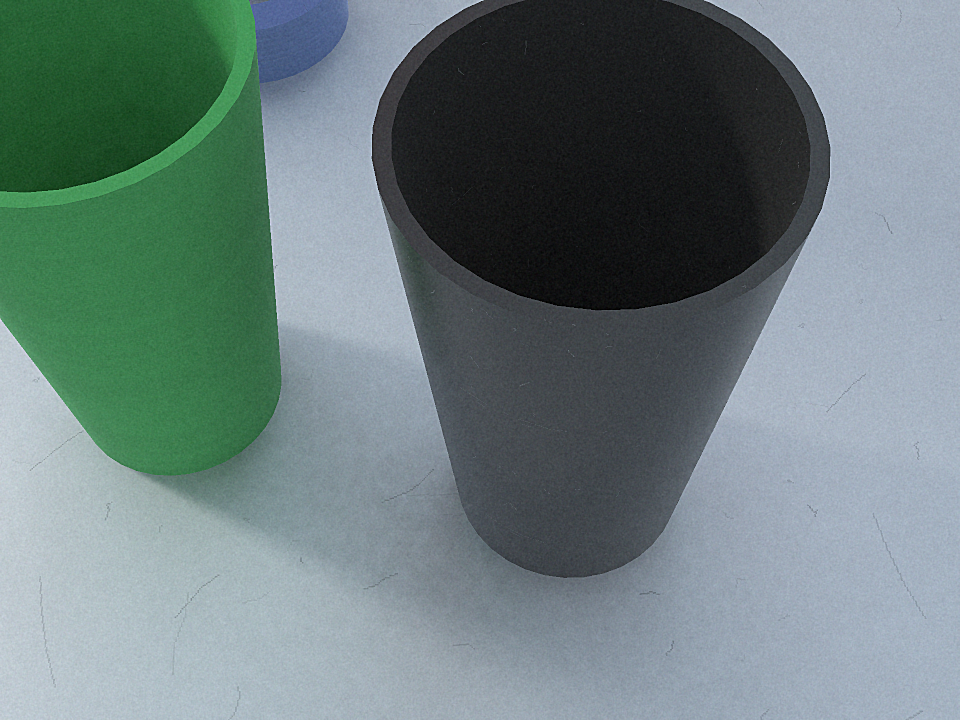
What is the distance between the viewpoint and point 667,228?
0.262 metres

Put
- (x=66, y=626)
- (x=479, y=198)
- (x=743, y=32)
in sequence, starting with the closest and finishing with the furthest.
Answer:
1. (x=743, y=32)
2. (x=479, y=198)
3. (x=66, y=626)

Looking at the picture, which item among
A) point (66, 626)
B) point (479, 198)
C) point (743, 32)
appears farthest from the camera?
point (66, 626)

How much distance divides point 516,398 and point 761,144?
0.059 metres

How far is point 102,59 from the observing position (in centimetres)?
26.5

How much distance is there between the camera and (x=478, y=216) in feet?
0.845

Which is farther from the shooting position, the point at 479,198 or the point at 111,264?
the point at 479,198

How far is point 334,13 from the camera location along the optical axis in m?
0.366

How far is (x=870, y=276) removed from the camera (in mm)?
332

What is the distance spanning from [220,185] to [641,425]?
0.080 m

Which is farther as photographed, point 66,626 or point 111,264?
point 66,626

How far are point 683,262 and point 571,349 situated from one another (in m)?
0.074

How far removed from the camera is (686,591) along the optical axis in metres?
0.289

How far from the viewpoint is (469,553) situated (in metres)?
0.294

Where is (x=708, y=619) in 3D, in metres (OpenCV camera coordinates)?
(0.048, 0.054, 0.286)

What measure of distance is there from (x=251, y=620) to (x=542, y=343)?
0.393ft

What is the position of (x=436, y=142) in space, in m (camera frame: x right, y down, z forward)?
(-0.007, -0.037, 0.233)

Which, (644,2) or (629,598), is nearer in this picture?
(644,2)

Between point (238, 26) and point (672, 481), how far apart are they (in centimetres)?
11.3

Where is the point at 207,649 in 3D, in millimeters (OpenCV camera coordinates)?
(-56, 60, 283)

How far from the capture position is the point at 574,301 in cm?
28.9

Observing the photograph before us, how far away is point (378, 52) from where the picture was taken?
373 millimetres

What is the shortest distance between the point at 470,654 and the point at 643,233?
0.305 ft
